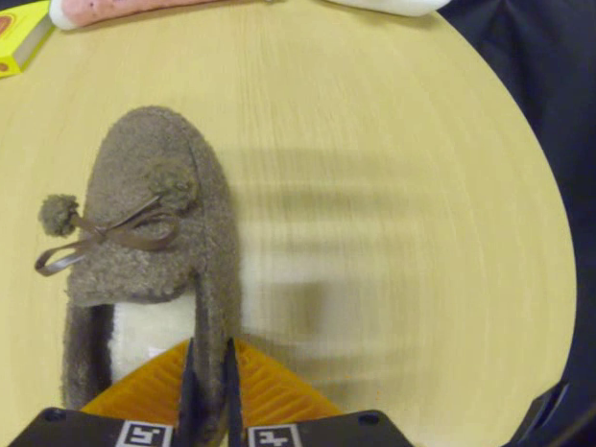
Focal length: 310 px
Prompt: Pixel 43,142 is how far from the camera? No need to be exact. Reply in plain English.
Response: The estimated depth of pixel 43,142 from the camera is 19cm.

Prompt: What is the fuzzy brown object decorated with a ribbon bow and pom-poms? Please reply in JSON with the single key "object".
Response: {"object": "slipper"}

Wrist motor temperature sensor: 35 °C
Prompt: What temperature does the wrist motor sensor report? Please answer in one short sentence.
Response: The wrist motor sensor reports a temperature of 35 °C.

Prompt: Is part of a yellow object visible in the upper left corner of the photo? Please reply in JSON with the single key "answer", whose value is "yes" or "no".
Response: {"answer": "yes"}

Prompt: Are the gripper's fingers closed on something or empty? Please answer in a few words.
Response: Closed on something

